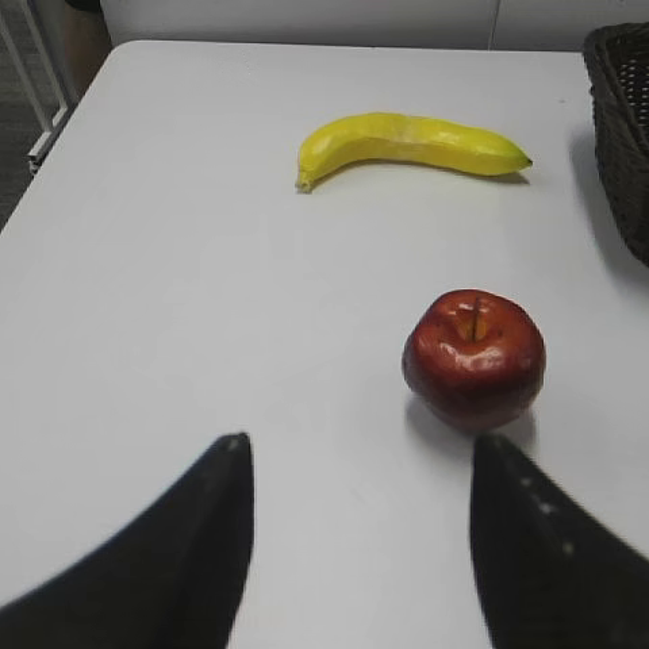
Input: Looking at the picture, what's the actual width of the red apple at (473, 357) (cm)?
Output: My estimate is 7.2 centimeters.
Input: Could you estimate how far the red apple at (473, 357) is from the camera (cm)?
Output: Roughly 32.9 centimeters.
